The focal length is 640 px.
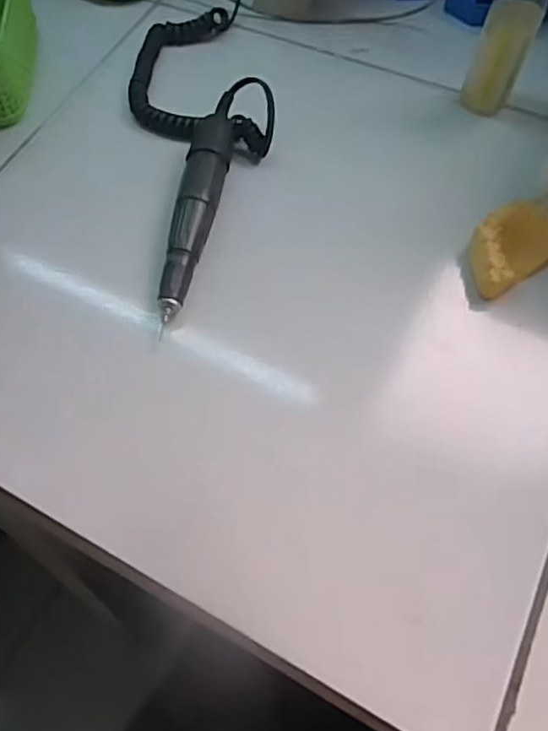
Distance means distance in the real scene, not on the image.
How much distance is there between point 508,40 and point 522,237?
0.13m

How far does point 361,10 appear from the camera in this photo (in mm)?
524

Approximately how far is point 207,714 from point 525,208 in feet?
1.52

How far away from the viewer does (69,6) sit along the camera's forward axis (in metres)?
0.52

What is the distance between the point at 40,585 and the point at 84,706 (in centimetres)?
21.2

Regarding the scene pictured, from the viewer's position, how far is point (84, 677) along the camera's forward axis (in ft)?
3.38

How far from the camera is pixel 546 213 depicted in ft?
1.33

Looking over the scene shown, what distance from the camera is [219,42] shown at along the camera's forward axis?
502 mm

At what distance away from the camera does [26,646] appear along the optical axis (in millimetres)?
997

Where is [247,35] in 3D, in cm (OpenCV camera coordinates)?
(-2.3, -26.5, 50.5)

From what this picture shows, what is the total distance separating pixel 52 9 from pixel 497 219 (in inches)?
16.07

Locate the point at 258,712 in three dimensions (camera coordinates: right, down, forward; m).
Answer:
(-0.016, 0.286, 0.540)

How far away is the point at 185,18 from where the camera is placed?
495 millimetres

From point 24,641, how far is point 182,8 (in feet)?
3.09

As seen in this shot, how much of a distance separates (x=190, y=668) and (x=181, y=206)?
0.40m

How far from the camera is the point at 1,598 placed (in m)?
0.97

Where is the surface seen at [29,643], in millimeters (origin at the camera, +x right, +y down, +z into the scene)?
(-397, 448, 1000)

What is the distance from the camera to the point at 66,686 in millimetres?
1020

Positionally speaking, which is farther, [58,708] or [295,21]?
[58,708]
